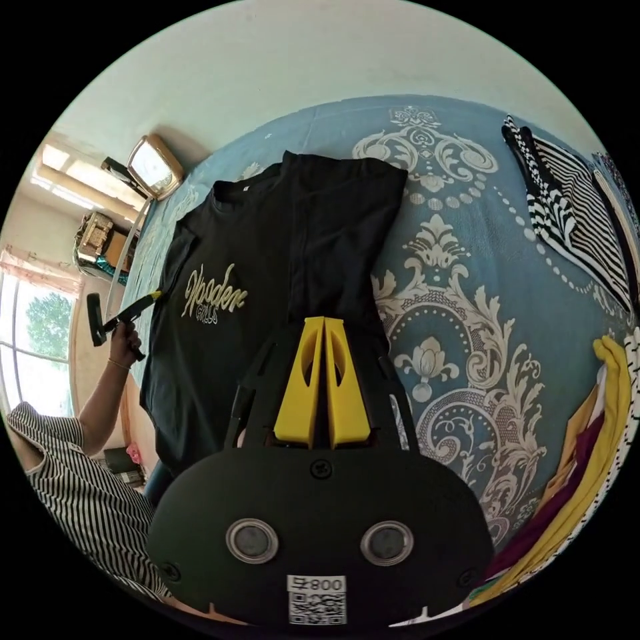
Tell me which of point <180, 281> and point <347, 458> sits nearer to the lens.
point <347, 458>
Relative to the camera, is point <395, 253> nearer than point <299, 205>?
Yes.
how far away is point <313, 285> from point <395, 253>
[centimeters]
11.6
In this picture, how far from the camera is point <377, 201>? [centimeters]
22.5
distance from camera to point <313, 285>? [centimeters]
24.7
